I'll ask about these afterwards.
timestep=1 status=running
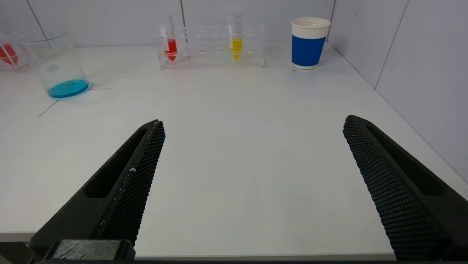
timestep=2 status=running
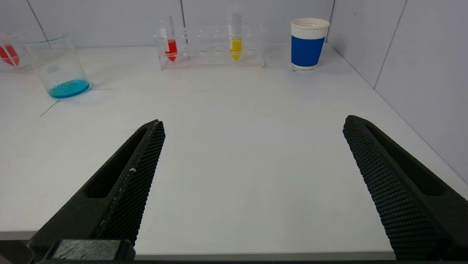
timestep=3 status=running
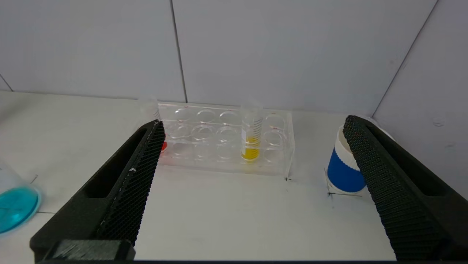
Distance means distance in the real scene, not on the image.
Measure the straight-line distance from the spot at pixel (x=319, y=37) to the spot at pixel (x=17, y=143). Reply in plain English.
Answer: 564 mm or so.
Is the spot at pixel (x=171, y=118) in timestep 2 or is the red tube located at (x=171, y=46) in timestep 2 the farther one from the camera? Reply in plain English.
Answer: The red tube located at (x=171, y=46) in timestep 2 is further away.
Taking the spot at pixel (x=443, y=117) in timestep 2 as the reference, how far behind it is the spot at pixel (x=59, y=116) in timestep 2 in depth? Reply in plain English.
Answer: The spot at pixel (x=59, y=116) in timestep 2 is 107 mm farther back.
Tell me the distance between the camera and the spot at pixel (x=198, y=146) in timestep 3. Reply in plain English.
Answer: I'd say 385 mm.
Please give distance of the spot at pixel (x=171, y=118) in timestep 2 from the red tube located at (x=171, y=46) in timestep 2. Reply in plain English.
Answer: I get 221 mm.
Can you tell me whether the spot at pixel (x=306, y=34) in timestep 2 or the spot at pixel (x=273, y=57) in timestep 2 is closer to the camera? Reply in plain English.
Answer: The spot at pixel (x=306, y=34) in timestep 2, it seems.
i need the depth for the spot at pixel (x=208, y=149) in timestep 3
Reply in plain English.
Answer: 383 mm, roughly.
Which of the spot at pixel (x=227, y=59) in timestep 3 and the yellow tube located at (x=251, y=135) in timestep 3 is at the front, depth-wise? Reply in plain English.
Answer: Pretty sure it's the yellow tube located at (x=251, y=135) in timestep 3.
